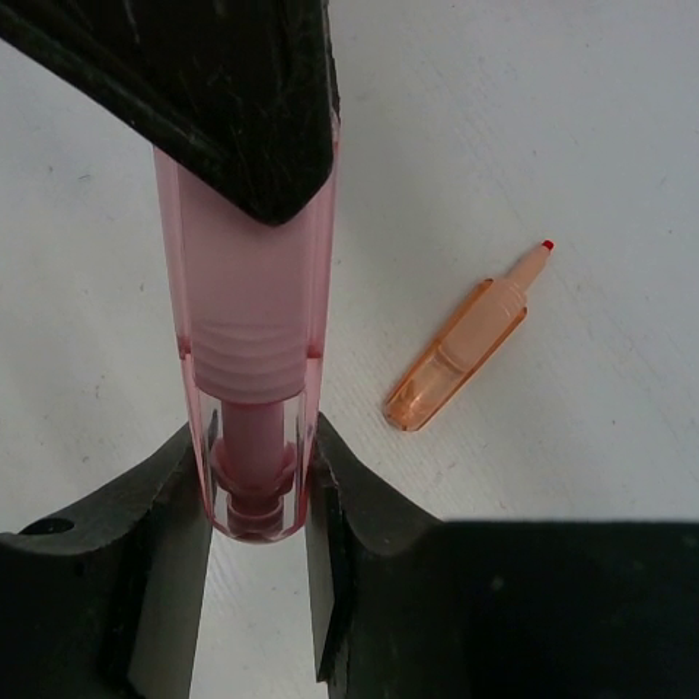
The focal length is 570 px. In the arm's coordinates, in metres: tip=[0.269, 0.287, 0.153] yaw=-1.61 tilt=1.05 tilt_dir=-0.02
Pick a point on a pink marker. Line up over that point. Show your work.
Pink marker: pixel (248, 280)
Spot straight below the gripper: (261, 421)
Offset right in the picture ≈ 0.002 m
Offset up in the picture ≈ 0.019 m
Picture right, in the arm's axes = (cos(yaw), sin(yaw)) = (cos(-1.61), sin(-1.61)) = (-0.039, -0.999)
Picture up, in the arm's axes = (-sin(yaw), cos(yaw)) = (0.999, -0.039)
Move = offset right × picture right + offset up × picture up = 0.002 × (-0.039, -0.999) + 0.019 × (0.999, -0.039) = (0.019, -0.003) m
Target = tip + move = (0.269, 0.287) + (0.019, -0.003) = (0.288, 0.284) m
Length of the move = √(0.019² + (-0.003)²) = 0.019 m
Already lined up (within 0.02 m)? 0.019 < 0.02, so yes
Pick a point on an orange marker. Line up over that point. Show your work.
Orange marker: pixel (494, 309)
Spot straight below the gripper: (261, 421)
Offset right in the picture ≈ 0.102 m
Offset up in the picture ≈ 0.060 m
Picture right, in the arm's axes = (cos(yaw), sin(yaw)) = (cos(-1.61), sin(-1.61)) = (-0.039, -0.999)
Picture up, in the arm's axes = (-sin(yaw), cos(yaw)) = (0.999, -0.039)
Move = offset right × picture right + offset up × picture up = 0.102 × (-0.039, -0.999) + 0.060 × (0.999, -0.039) = (0.056, -0.104) m
Target = tip + move = (0.269, 0.287) + (0.056, -0.104) = (0.325, 0.183) m
Length of the move = √(0.056² + (-0.104)²) = 0.118 m
Already lined up (within 0.02 m)? 0.118 ≥ 0.02, so no
